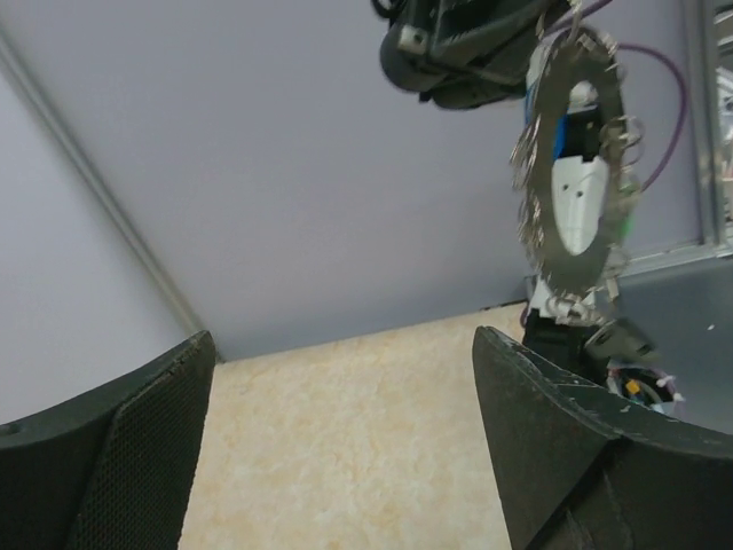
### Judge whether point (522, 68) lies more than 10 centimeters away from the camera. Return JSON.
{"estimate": true}

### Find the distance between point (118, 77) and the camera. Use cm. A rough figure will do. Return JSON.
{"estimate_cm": 84}

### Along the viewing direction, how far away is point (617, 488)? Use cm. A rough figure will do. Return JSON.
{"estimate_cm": 7}

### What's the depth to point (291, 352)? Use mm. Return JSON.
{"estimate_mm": 1023}

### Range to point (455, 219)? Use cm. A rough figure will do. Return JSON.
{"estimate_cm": 88}

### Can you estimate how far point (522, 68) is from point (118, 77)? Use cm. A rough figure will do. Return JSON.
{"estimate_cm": 80}

